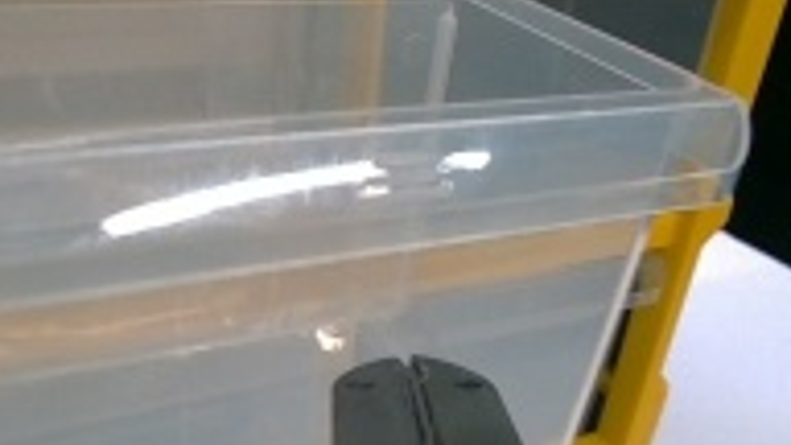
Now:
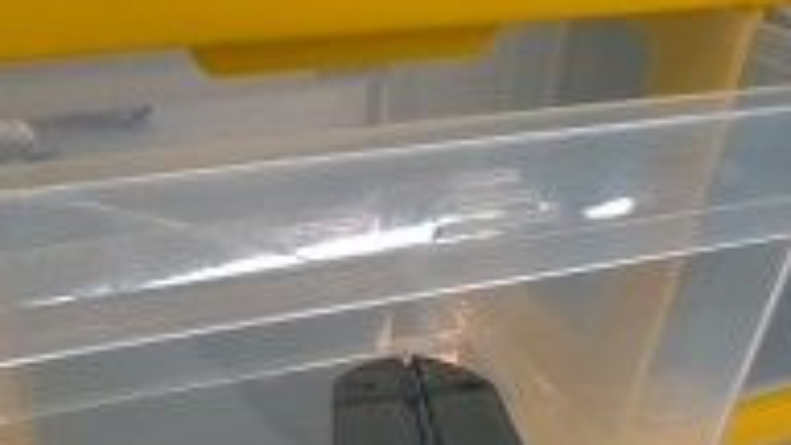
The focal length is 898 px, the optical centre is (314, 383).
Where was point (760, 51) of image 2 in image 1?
out of view
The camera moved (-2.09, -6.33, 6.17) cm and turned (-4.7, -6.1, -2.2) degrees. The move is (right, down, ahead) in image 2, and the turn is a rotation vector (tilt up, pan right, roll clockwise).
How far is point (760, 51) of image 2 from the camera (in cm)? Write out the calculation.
Match in image 1: out of view, so can't triangulate
Depth by eye ≈ 12.8 cm
